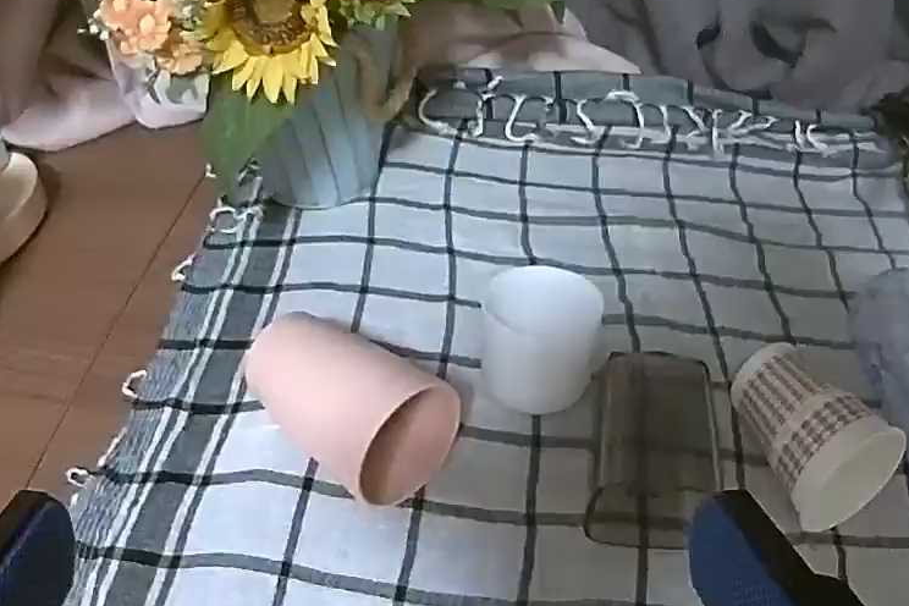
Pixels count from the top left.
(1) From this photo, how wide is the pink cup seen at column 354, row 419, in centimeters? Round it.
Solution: 7
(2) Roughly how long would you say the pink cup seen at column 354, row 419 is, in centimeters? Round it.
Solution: 12
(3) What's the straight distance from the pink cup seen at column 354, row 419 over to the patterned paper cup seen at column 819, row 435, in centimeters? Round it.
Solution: 23
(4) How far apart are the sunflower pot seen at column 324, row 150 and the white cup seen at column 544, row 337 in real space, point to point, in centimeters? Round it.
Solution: 25
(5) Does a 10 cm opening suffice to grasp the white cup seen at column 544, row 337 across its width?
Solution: yes
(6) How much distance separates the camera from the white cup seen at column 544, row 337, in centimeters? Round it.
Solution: 38
